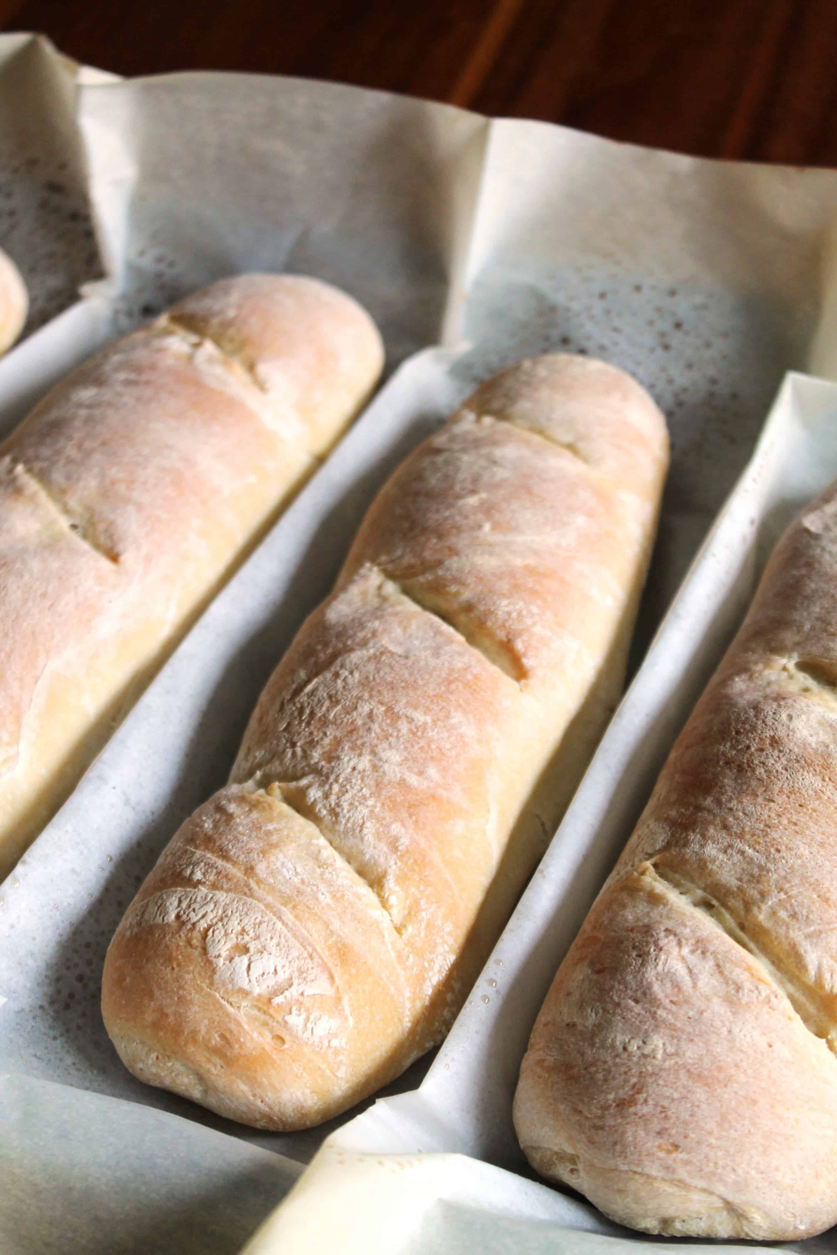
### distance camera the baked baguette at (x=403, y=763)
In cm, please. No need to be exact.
40 cm, roughly.

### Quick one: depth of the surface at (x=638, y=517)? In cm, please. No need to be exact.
I'd say 48 cm.

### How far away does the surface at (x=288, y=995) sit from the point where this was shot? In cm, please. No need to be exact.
I'd say 37 cm.

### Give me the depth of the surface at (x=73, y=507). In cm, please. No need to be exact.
That's 47 cm.

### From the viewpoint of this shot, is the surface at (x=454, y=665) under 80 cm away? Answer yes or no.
yes

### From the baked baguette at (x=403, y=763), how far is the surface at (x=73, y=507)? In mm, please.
They're about 139 mm apart.

